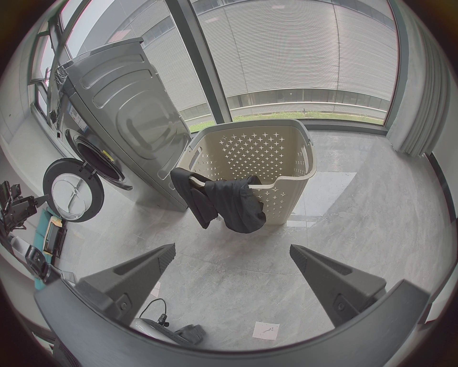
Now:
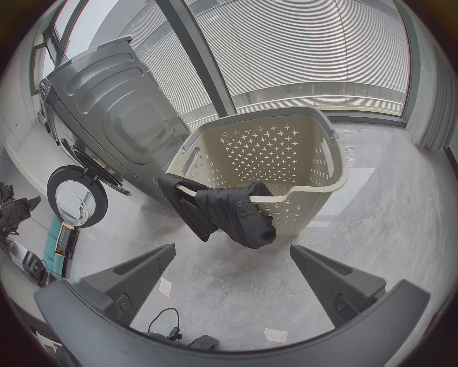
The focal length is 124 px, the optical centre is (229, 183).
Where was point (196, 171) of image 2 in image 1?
[199, 167]
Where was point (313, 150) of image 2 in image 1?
[296, 154]
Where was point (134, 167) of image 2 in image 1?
[142, 161]
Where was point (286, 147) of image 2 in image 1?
[274, 150]
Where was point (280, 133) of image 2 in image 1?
[270, 139]
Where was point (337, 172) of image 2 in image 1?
[310, 168]
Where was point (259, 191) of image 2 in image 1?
[254, 181]
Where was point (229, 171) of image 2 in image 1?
[225, 169]
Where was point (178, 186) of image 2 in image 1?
[191, 177]
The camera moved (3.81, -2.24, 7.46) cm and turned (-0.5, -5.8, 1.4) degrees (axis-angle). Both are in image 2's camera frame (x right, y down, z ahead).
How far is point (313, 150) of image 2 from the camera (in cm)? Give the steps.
In image 1: (296, 154)
Lens distortion: too large to triangulate
Depth by eye ~ 29.7 cm
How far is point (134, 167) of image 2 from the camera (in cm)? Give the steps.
In image 1: (142, 161)
Lens distortion: too large to triangulate
Depth by eye ~ 36.2 cm
